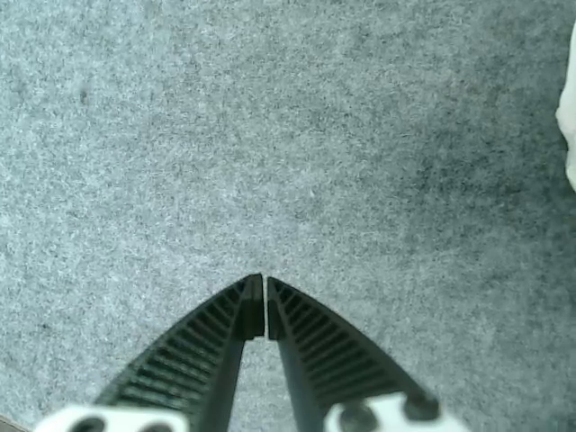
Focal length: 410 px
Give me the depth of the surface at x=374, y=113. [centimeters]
approximately 22.4cm
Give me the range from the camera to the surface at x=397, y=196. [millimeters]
approximately 224mm
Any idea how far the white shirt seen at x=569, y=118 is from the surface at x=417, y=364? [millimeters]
approximately 148mm
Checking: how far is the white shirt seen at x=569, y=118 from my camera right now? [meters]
approximately 0.200m
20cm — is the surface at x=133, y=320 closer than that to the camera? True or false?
false
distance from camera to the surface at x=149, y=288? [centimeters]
approximately 26.0cm
